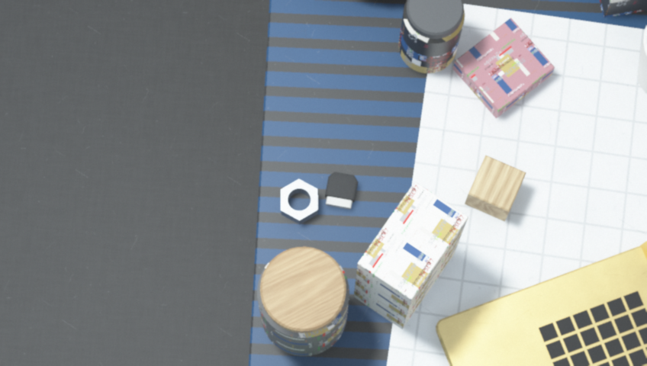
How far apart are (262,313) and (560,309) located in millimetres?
323

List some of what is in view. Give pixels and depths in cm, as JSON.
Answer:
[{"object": "cube", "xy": [495, 187], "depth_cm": 168.0}, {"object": "plug", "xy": [341, 190], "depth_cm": 171.4}]

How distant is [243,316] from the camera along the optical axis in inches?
90.92

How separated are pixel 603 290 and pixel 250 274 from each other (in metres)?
0.75

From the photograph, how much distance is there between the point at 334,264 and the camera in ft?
5.13

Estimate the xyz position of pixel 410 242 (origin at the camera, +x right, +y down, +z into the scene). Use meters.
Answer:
(0.082, 0.056, 1.540)

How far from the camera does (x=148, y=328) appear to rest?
2.30 m

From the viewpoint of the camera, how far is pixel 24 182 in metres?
2.36

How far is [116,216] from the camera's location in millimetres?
2345

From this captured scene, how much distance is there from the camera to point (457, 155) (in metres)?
1.74

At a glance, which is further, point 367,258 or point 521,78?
point 521,78

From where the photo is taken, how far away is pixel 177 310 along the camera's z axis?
90.98 inches

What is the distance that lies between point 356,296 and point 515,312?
164mm

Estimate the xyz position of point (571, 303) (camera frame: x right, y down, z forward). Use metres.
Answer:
(0.256, 0.124, 1.684)

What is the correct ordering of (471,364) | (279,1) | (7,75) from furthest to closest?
(7,75) → (279,1) → (471,364)

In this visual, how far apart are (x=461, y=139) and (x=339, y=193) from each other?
144 mm

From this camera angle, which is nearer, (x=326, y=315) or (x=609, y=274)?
(x=326, y=315)

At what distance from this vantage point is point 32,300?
231.4 cm
